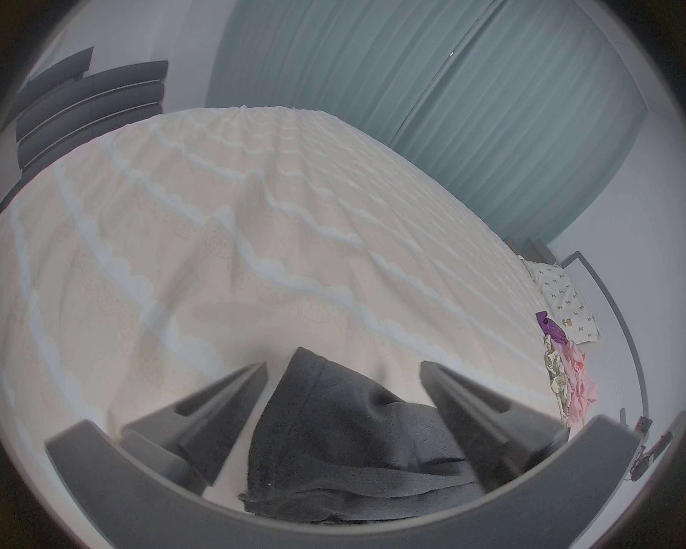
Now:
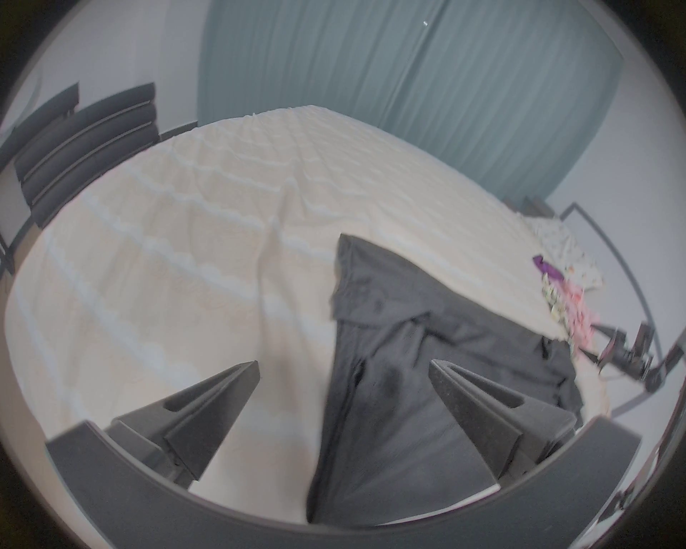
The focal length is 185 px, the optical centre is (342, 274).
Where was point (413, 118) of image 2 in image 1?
[426, 143]
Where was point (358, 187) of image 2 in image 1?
[348, 227]
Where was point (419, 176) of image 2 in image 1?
[430, 212]
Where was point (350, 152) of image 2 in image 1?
[349, 171]
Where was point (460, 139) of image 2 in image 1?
[471, 173]
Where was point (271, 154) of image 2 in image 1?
[234, 162]
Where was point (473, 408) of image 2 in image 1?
on the gripper
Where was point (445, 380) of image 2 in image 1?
on the gripper
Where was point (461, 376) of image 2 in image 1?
on the gripper
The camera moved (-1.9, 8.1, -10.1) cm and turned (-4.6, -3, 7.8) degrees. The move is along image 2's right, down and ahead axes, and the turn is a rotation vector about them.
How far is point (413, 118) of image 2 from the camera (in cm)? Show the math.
Match in image 1: (426, 143)
Lens distortion: too large to triangulate
Depth ≈ 102.7 cm
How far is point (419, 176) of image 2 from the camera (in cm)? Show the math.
Match in image 1: (430, 212)
Lens distortion: too large to triangulate
Depth ≈ 50.3 cm
